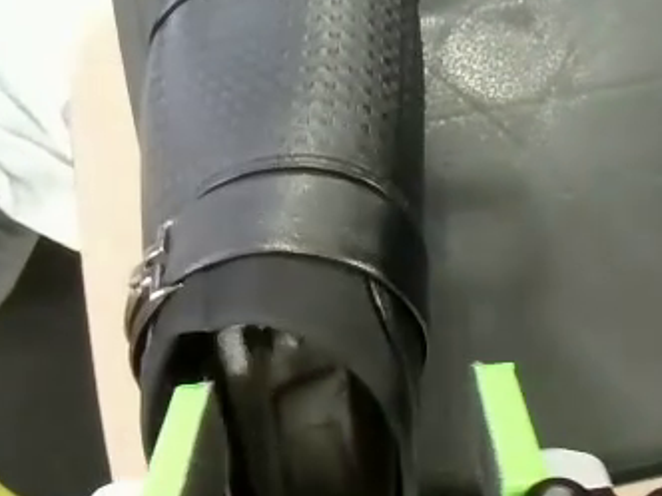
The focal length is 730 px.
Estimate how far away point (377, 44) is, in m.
0.181
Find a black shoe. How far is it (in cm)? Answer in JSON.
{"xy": [284, 281], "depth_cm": 14.8}
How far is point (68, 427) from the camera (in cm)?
85.1
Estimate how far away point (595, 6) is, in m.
0.225
